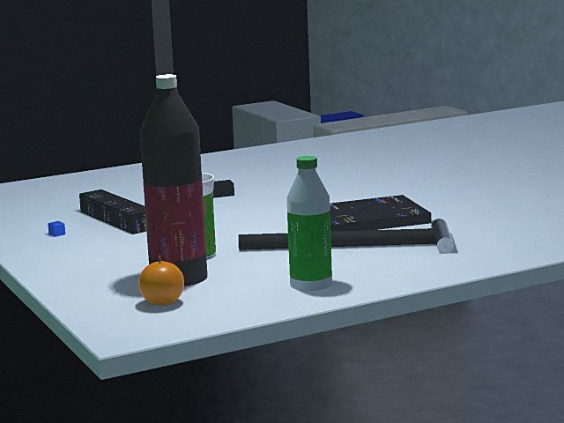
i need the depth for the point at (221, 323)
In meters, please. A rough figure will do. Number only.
1.8
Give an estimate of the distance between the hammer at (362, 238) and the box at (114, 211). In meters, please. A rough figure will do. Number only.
0.5
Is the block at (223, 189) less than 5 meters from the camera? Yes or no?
Yes
